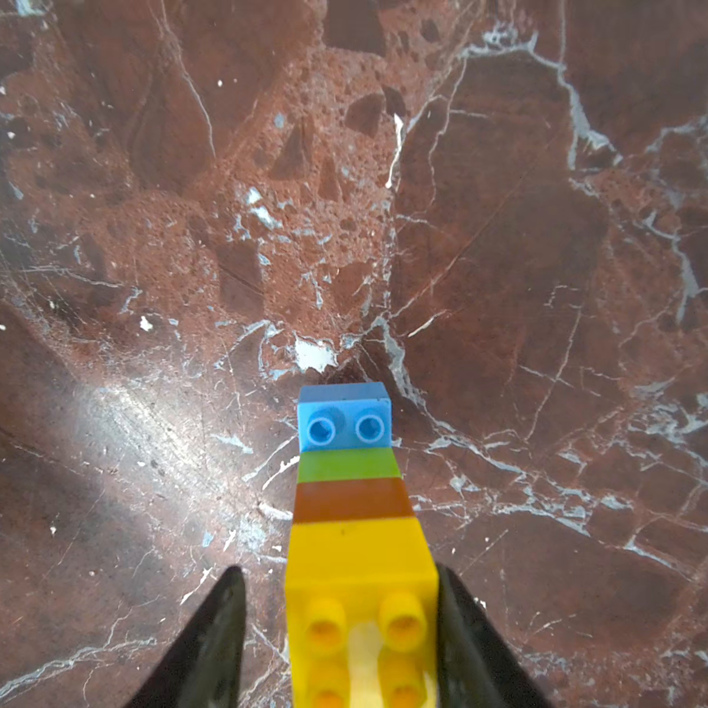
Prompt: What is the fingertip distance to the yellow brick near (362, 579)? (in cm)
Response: The gap is 1.6 centimeters.

